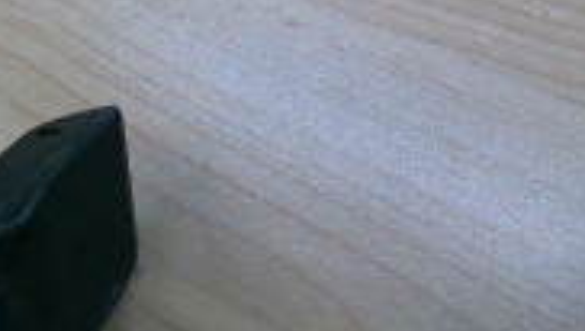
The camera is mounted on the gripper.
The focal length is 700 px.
### Is it the case that the spot at 416,30 is closer to the camera than the spot at 56,239?
nope

### I want to know how far the spot at 406,78 is from the camera. Answer in a sentence.
Seen from the camera, the spot at 406,78 lies at a depth of 4.4 inches.

### Judging from the image, how far is the spot at 416,30 from the spot at 56,239? Answer in a sentence.
The direct distance between the spot at 416,30 and the spot at 56,239 works out to 2.7 inches.

### Tell me the distance from the camera to the spot at 278,43. Answer in a sentence.
From the viewpoint of this photo, the spot at 278,43 is 4.6 inches away.

### I'm checking: the spot at 403,40 further than 2.3 inches from the camera?
yep

